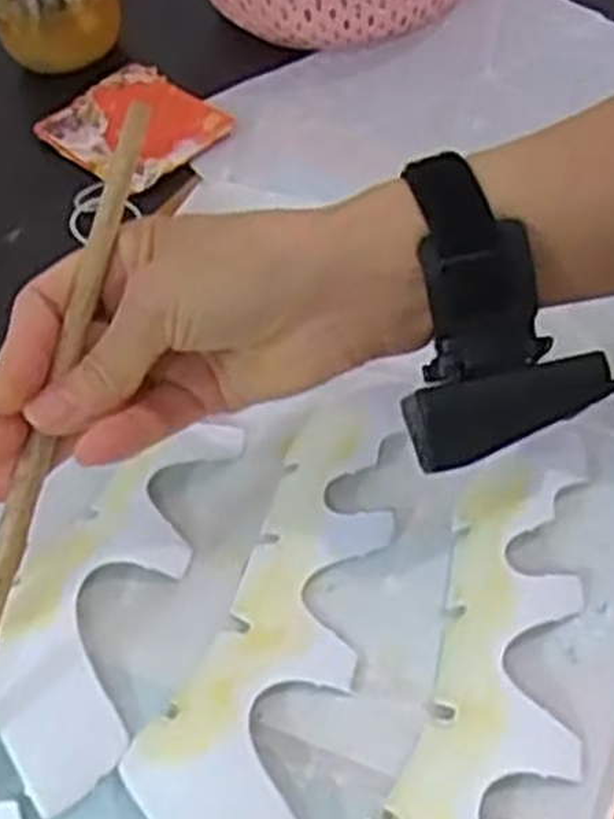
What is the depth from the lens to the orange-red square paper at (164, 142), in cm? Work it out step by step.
Opposite edges: (33, 128), (233, 122)
Real size parallel to the image plane ≈ 11.7 cm
Size in the image = √((233 - 33)² + (128 - 122)²) = 200 px
Focal length ≈ 1080 px
Depth = focal length · real size / size in the image = 1080 · 11.7 / 200 = 63.2 cm
